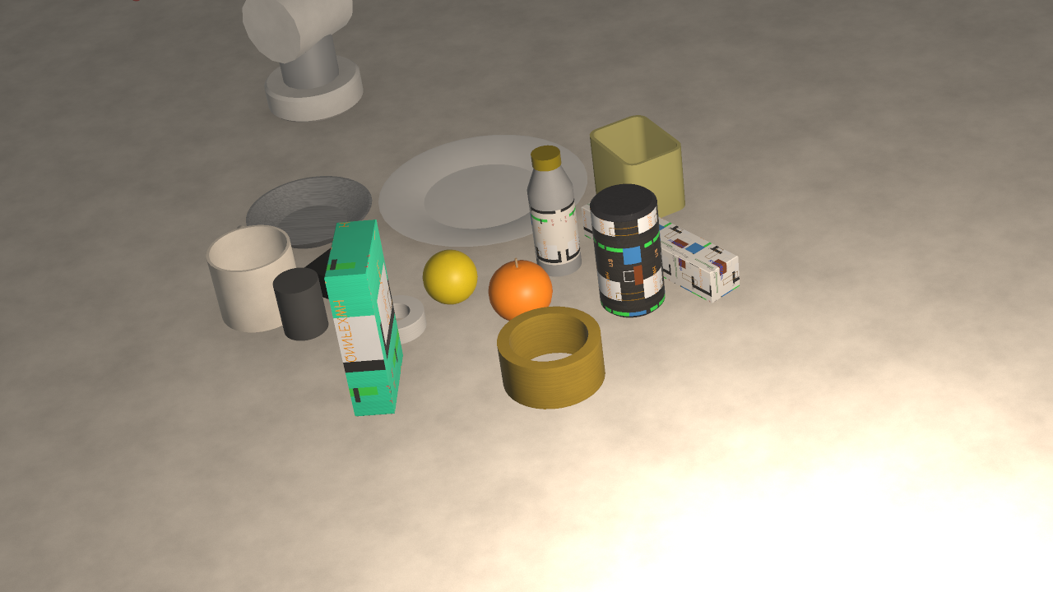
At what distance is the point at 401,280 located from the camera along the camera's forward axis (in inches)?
72.68

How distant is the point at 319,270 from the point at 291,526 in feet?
1.191

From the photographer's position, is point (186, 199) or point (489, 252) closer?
point (489, 252)

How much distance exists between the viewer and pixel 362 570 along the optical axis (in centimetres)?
148.9

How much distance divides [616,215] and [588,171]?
31.7cm

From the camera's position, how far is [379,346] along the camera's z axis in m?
1.614

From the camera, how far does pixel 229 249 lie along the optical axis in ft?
5.999

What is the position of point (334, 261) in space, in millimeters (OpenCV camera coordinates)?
(-176, -32, 1592)

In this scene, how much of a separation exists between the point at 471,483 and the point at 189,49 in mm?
1033

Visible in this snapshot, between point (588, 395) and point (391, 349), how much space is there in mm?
195

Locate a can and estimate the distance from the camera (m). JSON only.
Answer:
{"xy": [628, 250], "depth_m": 1.692}

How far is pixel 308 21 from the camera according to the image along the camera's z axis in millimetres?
2088

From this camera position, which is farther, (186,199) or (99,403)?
(186,199)

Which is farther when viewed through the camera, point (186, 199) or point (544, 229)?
point (186, 199)

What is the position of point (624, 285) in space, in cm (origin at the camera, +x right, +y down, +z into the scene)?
(9.7, -1.0, 171.7)

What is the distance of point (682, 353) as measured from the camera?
1.685m

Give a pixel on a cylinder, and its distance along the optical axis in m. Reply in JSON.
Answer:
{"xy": [300, 303], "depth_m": 1.751}

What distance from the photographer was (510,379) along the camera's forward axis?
5.389 ft

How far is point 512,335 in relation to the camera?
1669 millimetres
